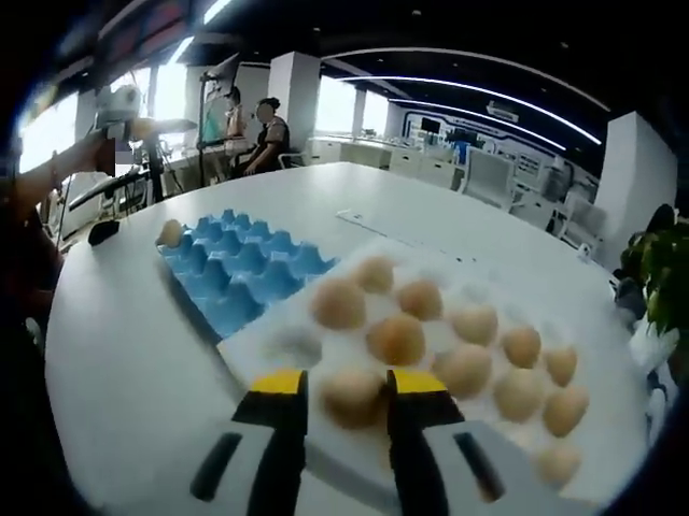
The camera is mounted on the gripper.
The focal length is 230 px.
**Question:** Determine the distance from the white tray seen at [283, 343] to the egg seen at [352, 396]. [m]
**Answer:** Roughly 0.060 m in a straight line.

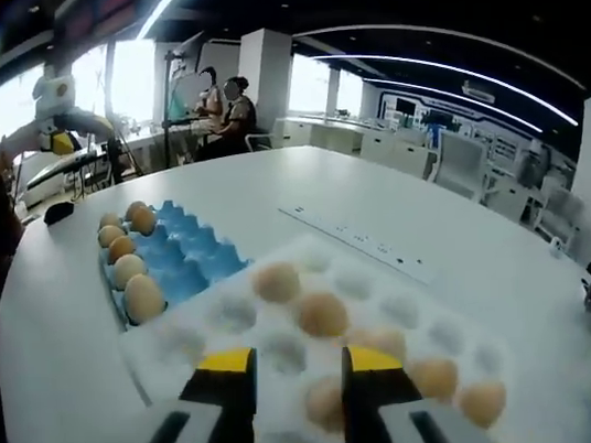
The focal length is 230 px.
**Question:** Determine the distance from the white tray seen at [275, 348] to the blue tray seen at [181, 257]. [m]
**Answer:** Roughly 0.150 m in a straight line.

